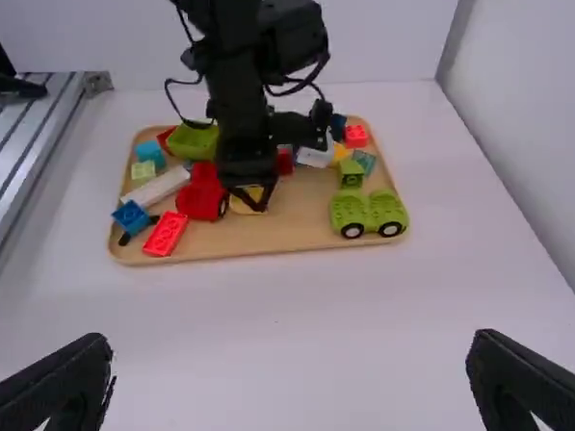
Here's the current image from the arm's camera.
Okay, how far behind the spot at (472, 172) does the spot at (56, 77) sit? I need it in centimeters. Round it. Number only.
10

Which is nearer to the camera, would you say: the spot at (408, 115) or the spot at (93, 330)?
spot at (93, 330)

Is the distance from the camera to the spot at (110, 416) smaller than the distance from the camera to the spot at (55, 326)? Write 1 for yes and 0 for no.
1

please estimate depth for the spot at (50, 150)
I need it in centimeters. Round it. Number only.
57

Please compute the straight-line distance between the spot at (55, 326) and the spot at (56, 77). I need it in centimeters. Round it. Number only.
49

